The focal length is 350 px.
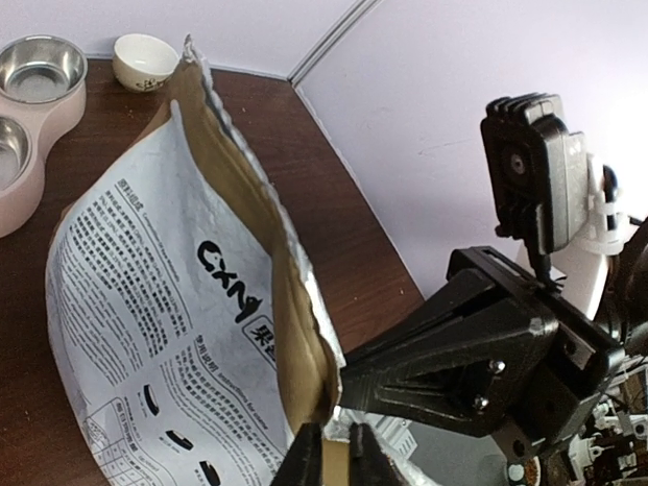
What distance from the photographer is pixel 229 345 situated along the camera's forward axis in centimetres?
16.2

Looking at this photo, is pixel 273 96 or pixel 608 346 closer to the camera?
pixel 608 346

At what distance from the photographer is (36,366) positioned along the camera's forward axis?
24.9 cm

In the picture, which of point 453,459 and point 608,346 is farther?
point 453,459

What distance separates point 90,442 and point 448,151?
76.8 centimetres

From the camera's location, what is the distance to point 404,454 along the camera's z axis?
0.48m

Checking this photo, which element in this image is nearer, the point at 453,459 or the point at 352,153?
the point at 453,459

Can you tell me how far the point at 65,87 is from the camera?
36.8cm

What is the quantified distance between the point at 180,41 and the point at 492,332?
730mm

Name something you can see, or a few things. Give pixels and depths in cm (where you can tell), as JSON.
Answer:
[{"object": "small white cup", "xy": [144, 61]}, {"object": "pink double-bowl feeder", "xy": [68, 111], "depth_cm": 36.2}]

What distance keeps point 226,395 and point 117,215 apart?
0.386 feet

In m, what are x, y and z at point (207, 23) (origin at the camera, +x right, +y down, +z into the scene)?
(-0.233, -0.438, 0.585)

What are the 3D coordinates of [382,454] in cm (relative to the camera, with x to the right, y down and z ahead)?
(1.4, 5.0, 7.2)

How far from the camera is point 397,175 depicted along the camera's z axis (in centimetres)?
80.1

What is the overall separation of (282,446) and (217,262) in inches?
3.85

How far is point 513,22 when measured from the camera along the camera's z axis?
55.8 centimetres

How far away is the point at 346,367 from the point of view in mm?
127

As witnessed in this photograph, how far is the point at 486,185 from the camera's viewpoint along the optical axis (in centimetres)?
67.8
